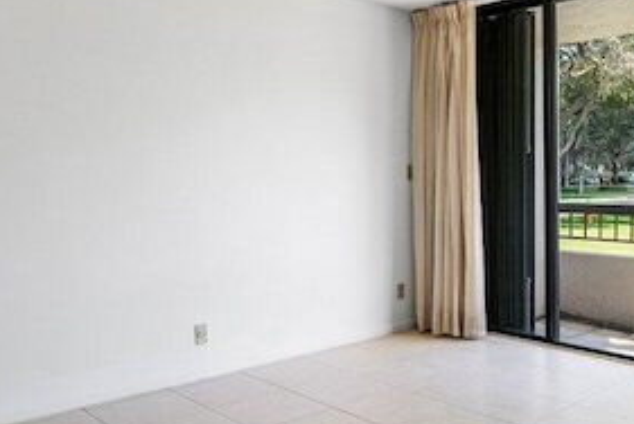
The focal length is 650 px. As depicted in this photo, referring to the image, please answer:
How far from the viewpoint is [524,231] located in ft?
14.7

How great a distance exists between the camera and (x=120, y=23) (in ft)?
12.3

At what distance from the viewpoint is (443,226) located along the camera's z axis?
4658 millimetres

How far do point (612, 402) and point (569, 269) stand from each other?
73.7 inches

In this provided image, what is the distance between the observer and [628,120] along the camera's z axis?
13.3ft

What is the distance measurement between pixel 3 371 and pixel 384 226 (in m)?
2.52

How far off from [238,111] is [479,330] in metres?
2.24

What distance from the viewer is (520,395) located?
132 inches

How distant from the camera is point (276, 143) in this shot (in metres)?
4.32

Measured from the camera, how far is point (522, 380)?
3605 mm

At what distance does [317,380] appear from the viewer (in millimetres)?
3889

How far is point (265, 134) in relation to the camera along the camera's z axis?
427 cm

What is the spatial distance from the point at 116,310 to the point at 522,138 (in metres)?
2.80

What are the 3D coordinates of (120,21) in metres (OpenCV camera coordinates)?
(-1.00, -1.03, 3.74)

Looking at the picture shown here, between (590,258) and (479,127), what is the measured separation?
1.34m

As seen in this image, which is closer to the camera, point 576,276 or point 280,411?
point 280,411

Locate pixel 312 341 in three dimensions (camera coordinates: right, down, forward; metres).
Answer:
(0.01, 0.88, 4.53)

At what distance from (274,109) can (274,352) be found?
157cm

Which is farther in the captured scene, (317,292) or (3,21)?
(317,292)

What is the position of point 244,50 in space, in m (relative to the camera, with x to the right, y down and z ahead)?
(-0.41, -1.00, 4.17)
